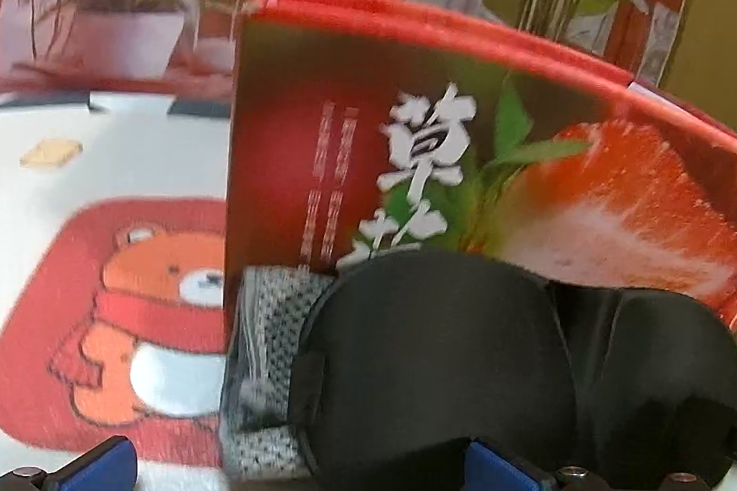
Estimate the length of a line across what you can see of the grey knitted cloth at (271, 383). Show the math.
Actual size: about 7.5 cm
Edge pixels: (258, 479), (287, 267)
Size in the image = sqrt((287 - 258)^2 + (479 - 267)^2) = 214 px
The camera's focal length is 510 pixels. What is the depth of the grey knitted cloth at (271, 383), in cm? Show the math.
Distance from the camera = focal length * actual size / size in the image = 510 * 7.5 / 214 = 17.9 cm
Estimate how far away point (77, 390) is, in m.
0.19
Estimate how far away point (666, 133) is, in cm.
14.7
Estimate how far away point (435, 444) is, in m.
0.15
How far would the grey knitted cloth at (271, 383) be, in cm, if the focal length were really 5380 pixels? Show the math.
Distance from the camera = focal length * actual size / size in the image = 5380 * 7.5 / 214 = 188.6 cm
